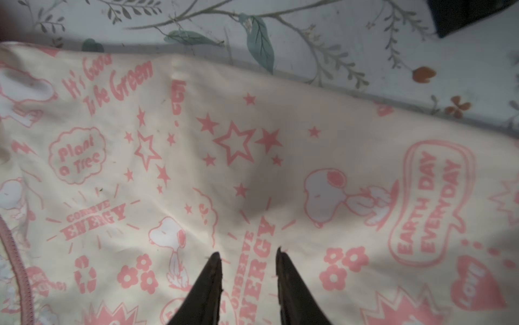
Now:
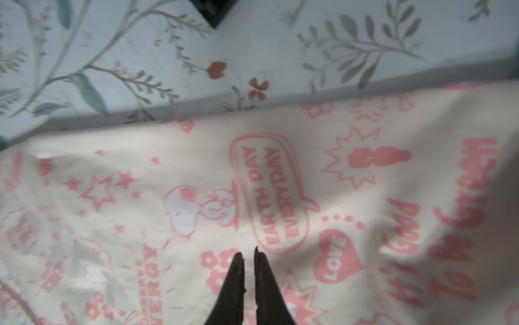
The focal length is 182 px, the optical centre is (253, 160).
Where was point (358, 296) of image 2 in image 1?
out of view
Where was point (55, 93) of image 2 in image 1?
[210, 25]
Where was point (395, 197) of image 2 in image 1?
out of view
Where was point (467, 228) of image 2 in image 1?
out of view
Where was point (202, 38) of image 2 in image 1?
[421, 40]
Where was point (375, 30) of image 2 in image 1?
out of view
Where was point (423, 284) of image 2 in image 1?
out of view
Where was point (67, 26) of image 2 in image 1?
out of view
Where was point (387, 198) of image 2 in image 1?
out of view
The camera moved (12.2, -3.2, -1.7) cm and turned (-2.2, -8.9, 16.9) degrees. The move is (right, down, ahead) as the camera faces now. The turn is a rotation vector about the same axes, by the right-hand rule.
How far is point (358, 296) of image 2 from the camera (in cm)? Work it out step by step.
Match in image 1: out of view, so can't triangulate
Depth by eye ≈ 11.0 cm
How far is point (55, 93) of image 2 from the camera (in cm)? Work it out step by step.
Match in image 1: (210, 25)
Lens distortion: small, but non-square pixels can throw off triangulation
Depth by eye ≈ 14.4 cm
